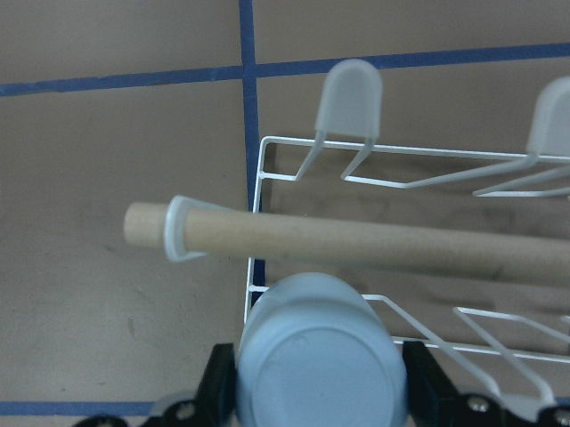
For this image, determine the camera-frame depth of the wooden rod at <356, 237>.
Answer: It's about 0.118 meters away.
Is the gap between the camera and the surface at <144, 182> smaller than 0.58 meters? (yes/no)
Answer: Yes.
